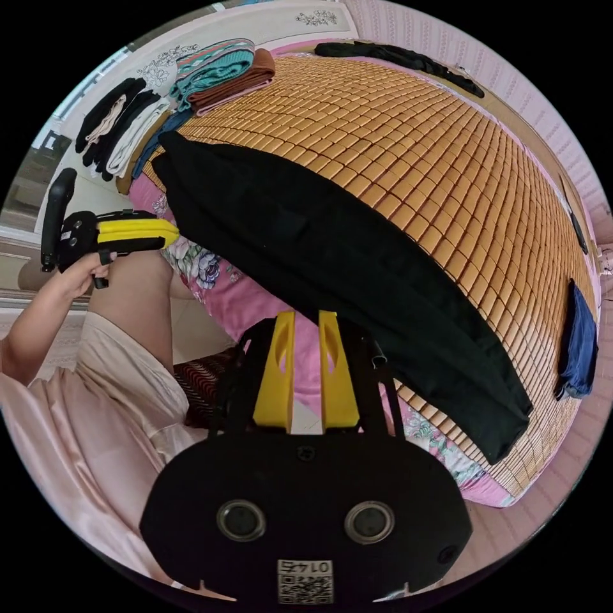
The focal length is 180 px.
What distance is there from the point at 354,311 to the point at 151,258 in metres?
0.39

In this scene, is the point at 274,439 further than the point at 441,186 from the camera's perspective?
No

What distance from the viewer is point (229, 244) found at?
0.21 m

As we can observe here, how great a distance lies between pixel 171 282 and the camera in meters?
0.34

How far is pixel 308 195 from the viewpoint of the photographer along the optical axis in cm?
19.3

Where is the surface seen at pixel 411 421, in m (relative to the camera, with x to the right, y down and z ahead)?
(0.131, 0.136, 0.179)

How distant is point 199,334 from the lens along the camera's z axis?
0.79 m

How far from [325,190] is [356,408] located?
0.747ft

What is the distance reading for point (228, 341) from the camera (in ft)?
2.51

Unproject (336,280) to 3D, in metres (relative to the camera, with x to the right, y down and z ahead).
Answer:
(0.030, -0.034, 0.184)

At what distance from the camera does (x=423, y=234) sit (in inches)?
7.12

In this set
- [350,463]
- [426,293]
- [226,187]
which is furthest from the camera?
[226,187]

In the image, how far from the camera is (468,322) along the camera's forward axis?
163 mm

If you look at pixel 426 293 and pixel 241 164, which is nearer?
pixel 426 293

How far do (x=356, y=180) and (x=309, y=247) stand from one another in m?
0.12

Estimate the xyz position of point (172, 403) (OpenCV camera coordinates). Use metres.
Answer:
(-0.223, 0.150, 0.223)

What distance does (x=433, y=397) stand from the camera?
16.8 centimetres

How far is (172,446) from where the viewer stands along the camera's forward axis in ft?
0.52

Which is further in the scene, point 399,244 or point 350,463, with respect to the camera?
point 399,244

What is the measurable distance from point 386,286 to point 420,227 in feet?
0.31

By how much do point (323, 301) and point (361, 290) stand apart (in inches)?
1.66

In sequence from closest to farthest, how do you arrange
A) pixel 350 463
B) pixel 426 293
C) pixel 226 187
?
pixel 350 463 → pixel 426 293 → pixel 226 187

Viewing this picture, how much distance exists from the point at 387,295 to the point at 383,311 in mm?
17
